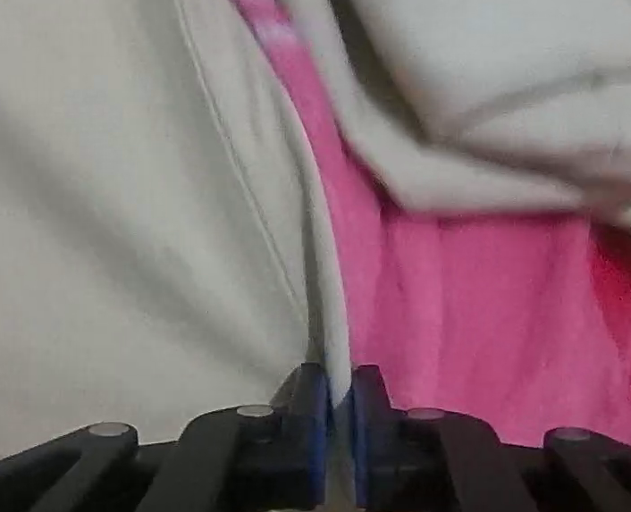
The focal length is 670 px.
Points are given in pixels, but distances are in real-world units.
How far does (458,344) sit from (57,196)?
0.119m

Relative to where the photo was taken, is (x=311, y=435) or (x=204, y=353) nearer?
(x=311, y=435)

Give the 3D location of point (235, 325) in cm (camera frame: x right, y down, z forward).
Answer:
(-2.0, 1.7, 16.4)

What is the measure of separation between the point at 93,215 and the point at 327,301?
0.062m

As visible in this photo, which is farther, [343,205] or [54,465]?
[343,205]

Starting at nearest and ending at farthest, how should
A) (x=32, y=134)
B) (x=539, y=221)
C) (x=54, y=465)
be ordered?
(x=54, y=465)
(x=32, y=134)
(x=539, y=221)

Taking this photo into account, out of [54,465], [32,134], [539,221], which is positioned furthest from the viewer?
[539,221]

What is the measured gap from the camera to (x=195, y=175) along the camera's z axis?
0.168m

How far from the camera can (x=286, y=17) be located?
17.5 cm

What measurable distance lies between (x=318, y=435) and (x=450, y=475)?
2.7 cm

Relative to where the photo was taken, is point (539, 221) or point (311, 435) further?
point (539, 221)

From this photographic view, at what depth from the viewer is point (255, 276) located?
16.7 cm

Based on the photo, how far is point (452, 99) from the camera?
0.564 feet

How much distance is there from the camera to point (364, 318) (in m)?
0.174

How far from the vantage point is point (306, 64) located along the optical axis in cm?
17.3

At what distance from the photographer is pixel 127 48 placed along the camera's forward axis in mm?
169

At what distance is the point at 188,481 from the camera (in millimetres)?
79

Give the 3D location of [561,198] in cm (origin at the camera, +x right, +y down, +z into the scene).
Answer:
(7.7, -1.8, 19.8)

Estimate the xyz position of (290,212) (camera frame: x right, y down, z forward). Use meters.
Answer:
(-0.006, -0.011, 0.169)

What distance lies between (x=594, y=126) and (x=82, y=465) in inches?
6.65

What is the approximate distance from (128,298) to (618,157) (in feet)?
0.490

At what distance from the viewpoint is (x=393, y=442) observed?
101mm

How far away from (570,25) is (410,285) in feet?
0.304
